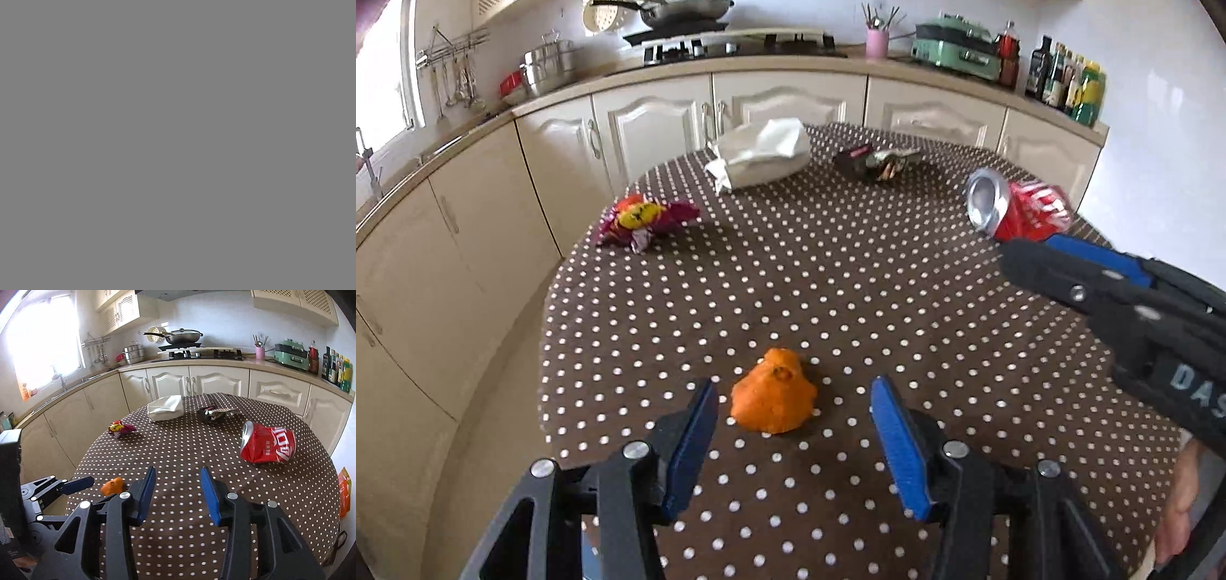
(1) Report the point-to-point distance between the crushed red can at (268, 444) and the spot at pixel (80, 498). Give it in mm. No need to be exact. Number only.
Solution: 328
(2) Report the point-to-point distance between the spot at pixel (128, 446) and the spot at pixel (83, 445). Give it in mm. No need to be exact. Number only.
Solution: 1137
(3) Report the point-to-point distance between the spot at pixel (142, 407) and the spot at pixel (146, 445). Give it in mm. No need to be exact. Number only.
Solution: 205
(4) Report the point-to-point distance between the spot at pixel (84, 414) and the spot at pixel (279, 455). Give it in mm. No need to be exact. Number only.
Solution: 1347
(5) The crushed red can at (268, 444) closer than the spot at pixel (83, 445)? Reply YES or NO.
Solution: YES
